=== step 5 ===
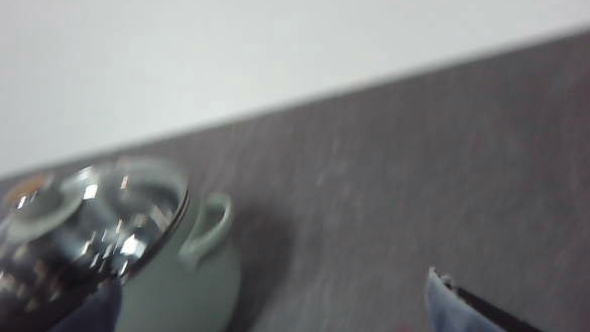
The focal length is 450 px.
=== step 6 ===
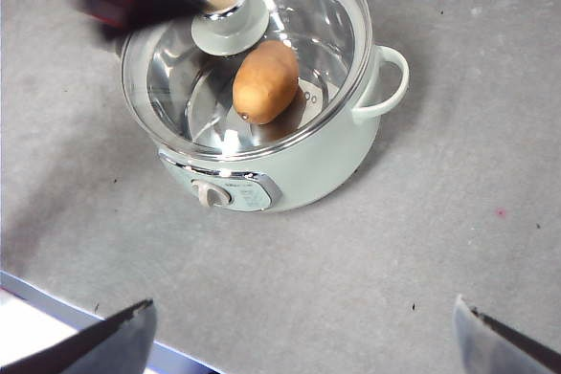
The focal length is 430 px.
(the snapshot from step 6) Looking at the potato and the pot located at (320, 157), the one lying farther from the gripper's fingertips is the potato.
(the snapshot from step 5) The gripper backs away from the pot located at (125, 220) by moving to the right.
